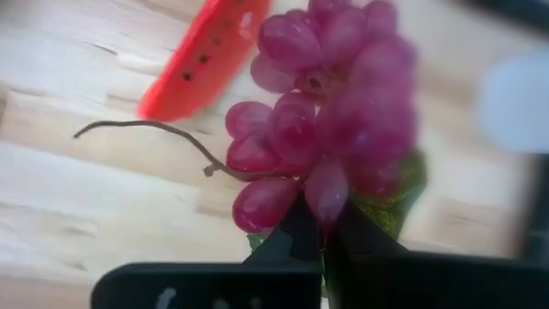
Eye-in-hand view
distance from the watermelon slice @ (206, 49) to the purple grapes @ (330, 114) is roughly 0.13 metres
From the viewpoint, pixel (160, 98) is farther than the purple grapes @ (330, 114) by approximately 0.08 metres.
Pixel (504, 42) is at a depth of 0.28 metres.
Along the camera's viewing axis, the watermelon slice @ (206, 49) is 0.19 metres out.
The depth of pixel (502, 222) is 0.30 metres.
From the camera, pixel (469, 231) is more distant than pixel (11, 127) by 0.08 metres.
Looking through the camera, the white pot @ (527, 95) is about 0.23 metres away.
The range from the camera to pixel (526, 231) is 0.30 metres.
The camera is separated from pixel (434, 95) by 0.28 metres.
